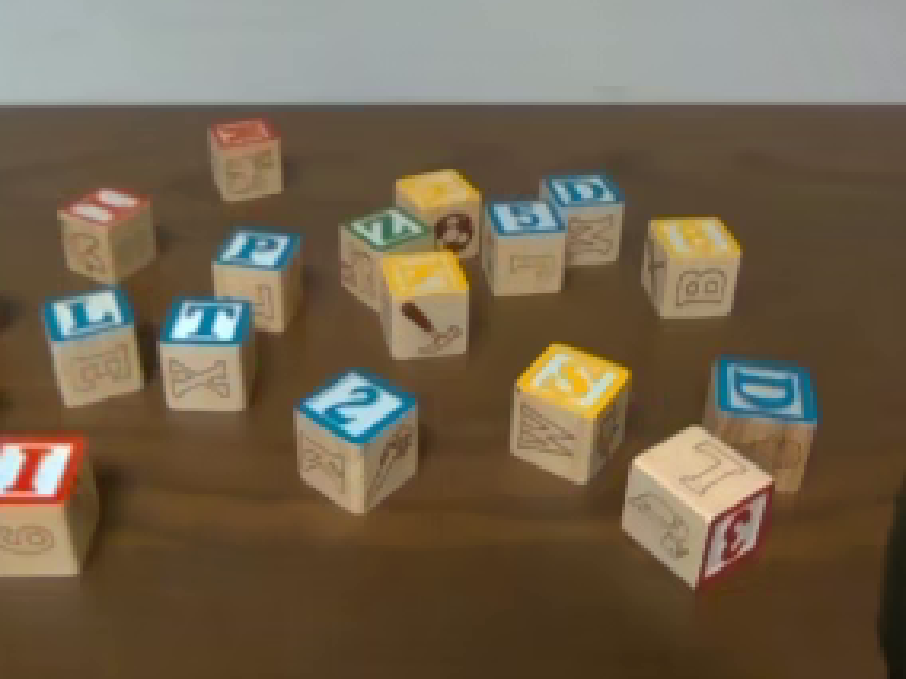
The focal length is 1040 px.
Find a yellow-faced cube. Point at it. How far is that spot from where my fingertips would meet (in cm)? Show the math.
Where the fingertips would meet: pixel (351, 626), depth ≈ 9.5 cm
Yellow-faced cube: pixel (572, 390), depth ≈ 34.3 cm
Ahead = object depth - fingertip depth = 34.3 - 9.5 = 24.8 cm
Right of the fingertips ≈ 7.3 cm
Down from the fingertips ≈ 1.3 cm
Straight-line distance = √(ahead² + right² + down²) = √(24.8² + 7.3² + 1.3²) = 25.9 cm
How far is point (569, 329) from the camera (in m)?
0.425
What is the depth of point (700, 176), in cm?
53.9
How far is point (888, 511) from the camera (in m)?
0.335
